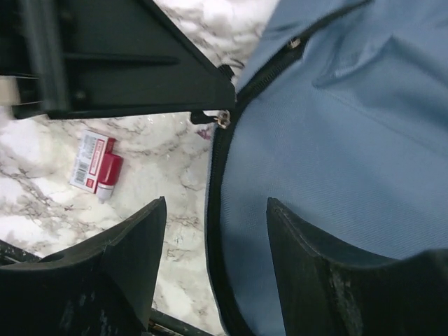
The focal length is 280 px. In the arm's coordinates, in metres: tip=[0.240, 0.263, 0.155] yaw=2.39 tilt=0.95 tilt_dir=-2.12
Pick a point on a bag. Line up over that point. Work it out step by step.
Bag: at (332, 146)
Where the gripper would land: (257, 195)
Offset right in the picture ≈ 0.068 m
Offset up in the picture ≈ 0.039 m
Picture right, in the arm's axes = (cos(yaw), sin(yaw)) = (cos(2.39), sin(2.39)) = (-0.731, 0.683)
Picture up, in the arm's axes = (-sin(yaw), cos(yaw)) = (-0.683, -0.731)
Move = offset right × picture right + offset up × picture up = 0.068 × (-0.731, 0.683) + 0.039 × (-0.683, -0.731) = (-0.076, 0.018) m
New position = tip + move = (0.240, 0.263) + (-0.076, 0.018) = (0.164, 0.281) m
Distance to move = √((-0.076)² + 0.018²) = 0.078 m
Lined up to begin with (within 0.02 m)? 0.078 ≥ 0.02, so no
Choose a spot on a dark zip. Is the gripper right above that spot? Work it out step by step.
Dark zip: at (290, 54)
Where the gripper would land: (257, 195)
Offset right in the picture ≈ 0.040 m
Offset up in the picture ≈ 0.107 m
Picture right, in the arm's axes = (cos(yaw), sin(yaw)) = (cos(2.39), sin(2.39)) = (-0.731, 0.683)
Picture up, in the arm's axes = (-sin(yaw), cos(yaw)) = (-0.683, -0.731)
Move = offset right × picture right + offset up × picture up = 0.040 × (-0.731, 0.683) + 0.107 × (-0.683, -0.731) = (-0.102, -0.051) m
New position = tip + move = (0.240, 0.263) + (-0.102, -0.051) = (0.138, 0.212) m
Distance to move = √((-0.102)² + (-0.051)²) = 0.114 m
Lined up (within 0.02 m)? 0.114 ≥ 0.02, so no
